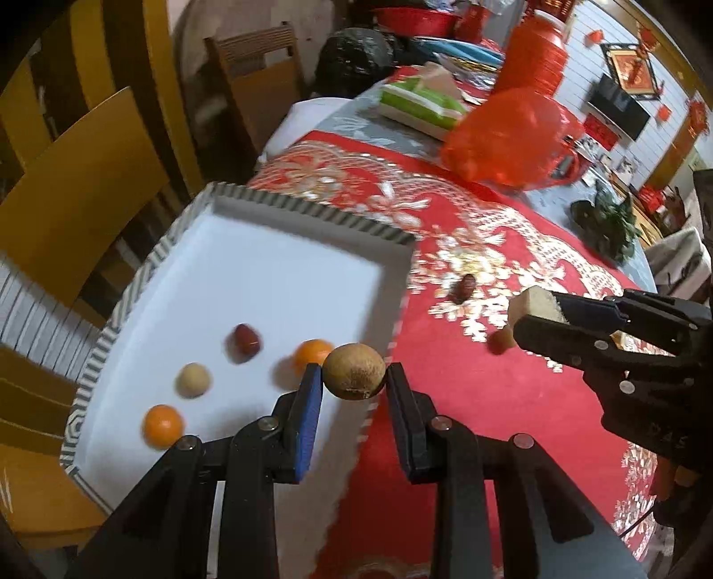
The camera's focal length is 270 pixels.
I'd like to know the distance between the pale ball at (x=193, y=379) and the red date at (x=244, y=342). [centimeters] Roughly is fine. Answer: 5 cm.
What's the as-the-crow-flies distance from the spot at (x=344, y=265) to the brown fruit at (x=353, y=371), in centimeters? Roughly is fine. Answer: 16 cm.
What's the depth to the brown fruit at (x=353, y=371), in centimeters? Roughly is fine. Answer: 11 cm.
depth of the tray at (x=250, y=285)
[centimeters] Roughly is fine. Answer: 23 cm.
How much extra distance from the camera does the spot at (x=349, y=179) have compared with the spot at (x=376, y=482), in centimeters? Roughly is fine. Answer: 15 cm.
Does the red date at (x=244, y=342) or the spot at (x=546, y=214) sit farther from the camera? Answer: The spot at (x=546, y=214).
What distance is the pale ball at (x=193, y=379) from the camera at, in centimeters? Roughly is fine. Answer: 17 cm.
